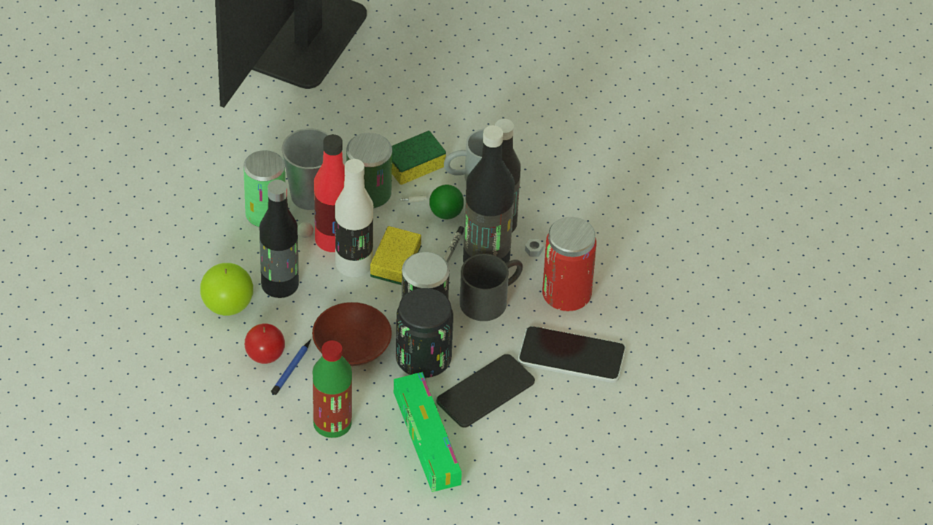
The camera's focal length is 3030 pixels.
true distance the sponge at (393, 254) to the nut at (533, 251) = 23 centimeters
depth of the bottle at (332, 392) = 454 centimeters
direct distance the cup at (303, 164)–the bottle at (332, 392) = 53 centimeters
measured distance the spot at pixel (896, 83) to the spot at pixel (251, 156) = 113 centimeters
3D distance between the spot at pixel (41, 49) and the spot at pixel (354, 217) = 75 centimeters
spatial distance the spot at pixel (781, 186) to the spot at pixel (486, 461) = 75 centimeters
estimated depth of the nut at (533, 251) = 487 centimeters
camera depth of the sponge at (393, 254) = 483 centimeters
